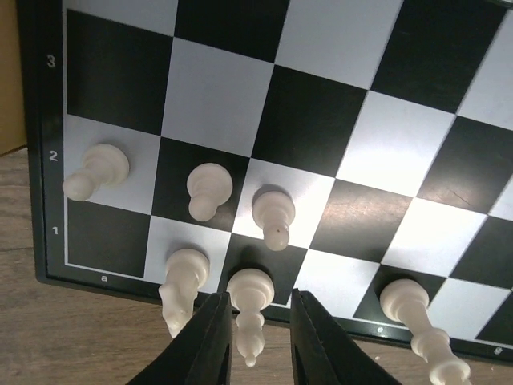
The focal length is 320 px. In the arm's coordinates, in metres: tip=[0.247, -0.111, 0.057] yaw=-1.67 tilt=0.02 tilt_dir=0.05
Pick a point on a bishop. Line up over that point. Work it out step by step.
Bishop: at (250, 309)
Spot straight below the gripper: (261, 247)
Offset right in the image ≈ -0.004 m
Offset up in the image ≈ -0.018 m
Image right, in the arm's axes = (cos(yaw), sin(yaw)) = (cos(-1.67), sin(-1.67)) = (-0.099, -0.995)
Image up, in the arm's axes = (-sin(yaw), cos(yaw)) = (0.995, -0.099)
Move = offset right × image right + offset up × image up = -0.004 × (-0.099, -0.995) + (-0.018) × (0.995, -0.099) = (-0.018, 0.006) m
New position = tip + move = (0.247, -0.111) + (-0.018, 0.006) = (0.229, -0.105) m
Distance to move = √((-0.018)² + 0.006²) = 0.019 m
Lined up to begin with (within 0.02 m)? 0.019 < 0.02, so yes
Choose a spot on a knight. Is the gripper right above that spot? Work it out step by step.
Knight: at (183, 281)
Spot straight below the gripper: (261, 247)
Offset right in the image ≈ -0.029 m
Offset up in the image ≈ -0.004 m
Image right, in the arm's axes = (cos(yaw), sin(yaw)) = (cos(-1.67), sin(-1.67)) = (-0.099, -0.995)
Image up, in the arm's axes = (-sin(yaw), cos(yaw)) = (0.995, -0.099)
Move = offset right × image right + offset up × image up = -0.029 × (-0.099, -0.995) + (-0.004) × (0.995, -0.099) = (-0.001, 0.029) m
New position = tip + move = (0.247, -0.111) + (-0.001, 0.029) = (0.246, -0.082) m
Distance to move = √((-0.001)² + 0.029²) = 0.029 m
Lined up (within 0.02 m)? 0.029 ≥ 0.02, so no
